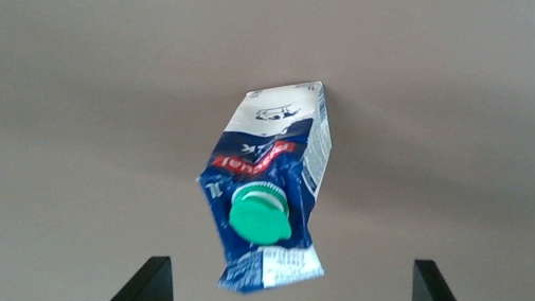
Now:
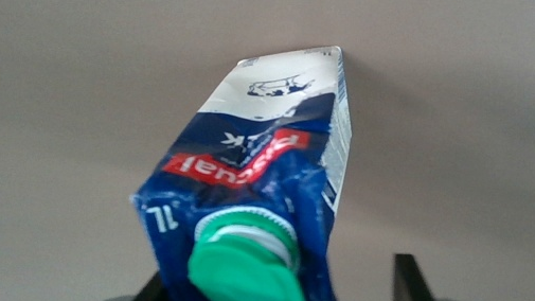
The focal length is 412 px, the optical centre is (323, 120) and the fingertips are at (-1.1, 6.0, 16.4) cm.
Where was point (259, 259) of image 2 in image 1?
[267, 208]
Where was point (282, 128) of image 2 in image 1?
[279, 140]
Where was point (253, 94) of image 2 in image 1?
[259, 118]
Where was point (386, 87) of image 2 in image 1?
[356, 111]
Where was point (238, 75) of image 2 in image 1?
[248, 104]
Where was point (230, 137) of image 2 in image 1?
[246, 146]
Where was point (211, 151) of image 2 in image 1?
[236, 155]
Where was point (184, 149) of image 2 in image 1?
[221, 154]
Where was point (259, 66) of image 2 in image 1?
[262, 97]
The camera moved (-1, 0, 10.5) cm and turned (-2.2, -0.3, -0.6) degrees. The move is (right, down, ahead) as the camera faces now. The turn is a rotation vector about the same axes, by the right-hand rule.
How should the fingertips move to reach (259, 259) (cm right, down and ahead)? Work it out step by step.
Match in image 1: (267, 208)
Lens distortion: small
With the camera's turn undone = (267, 208) rotated by (2.2, 0.3, 0.6) degrees = (269, 191)
Shift in y = 191 - 259 = -68 px
Pixels from centre = 191 - 120 = 71 px
Depth = (focal length · move down - pixels from centre · move ahead) / shift = (412 · 0 - 71 · 10.5) / (-68) = (0 - 745.5) / (-68) = -745.5 / (-68) = 11.0 cm
Right of the camera = (x - centre x) · depth / focal length = (259 - 323) · 11.0 / 412 = -1.7 cm
Down from the camera = (y - centre y) · depth / focal length = (259 - 120) · 11.0 / 412 = 3.7 cm
Offset = (right, down, depth) - fingertips = (-1.7, 3.7, 11.0) - (-1.1, 6.0, 16.4) = (-0.6, -2.3, -5.4) cm
Is that point where the fingertips would close? no
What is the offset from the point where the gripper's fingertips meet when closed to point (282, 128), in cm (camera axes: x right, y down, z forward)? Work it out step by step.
Match in image 1: (279, 140)
Lens distortion: small
With the camera's turn undone = (279, 140) rotated by (2.2, 0.3, 0.6) degrees = (281, 124)
Shift in y = 124 - 128 = -4 px, too small to triangulate
Depth by eye ≈ 15.9 cm
Right of the camera = (x - centre x) · depth / focal length = (282 - 323) · 15.9 / 412 = -1.6 cm
Down from the camera = (y - centre y) · depth / focal length = (128 - 120) · 15.9 / 412 = 0.3 cm
Offset = (right, down, depth) - fingertips = (-1.6, 0.3, 15.9) - (-1.1, 6.0, 16.4) = (-0.5, -5.7, -0.5) cm
Is that point where the fingertips would close? no
